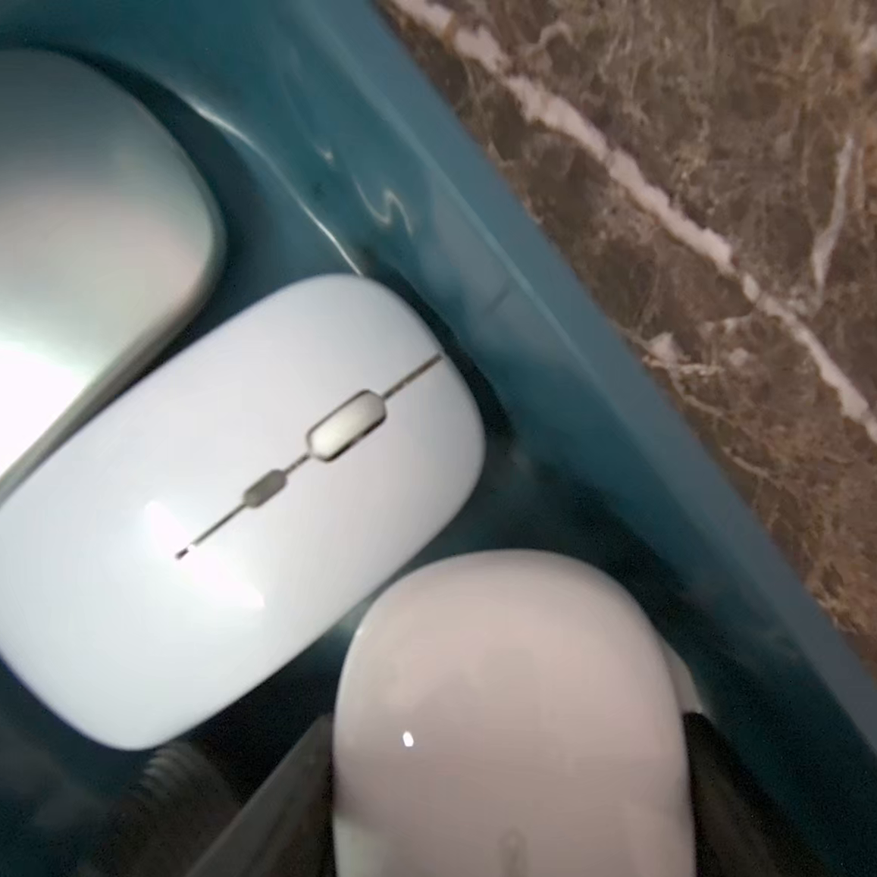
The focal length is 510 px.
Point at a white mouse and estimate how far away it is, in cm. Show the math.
Location: (268, 475)
Edge pixels: (22, 680), (433, 339)
Span in the image = √((433 − 22)² + (680 − 339)²) = 534 px
True span ≈ 10.6 cm
Depth = focal length × true span / span in the image = 510 × 10.6 / 534 = 10.1 cm
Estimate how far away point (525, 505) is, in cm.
12.6
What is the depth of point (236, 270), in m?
0.114
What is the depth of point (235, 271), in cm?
11.4
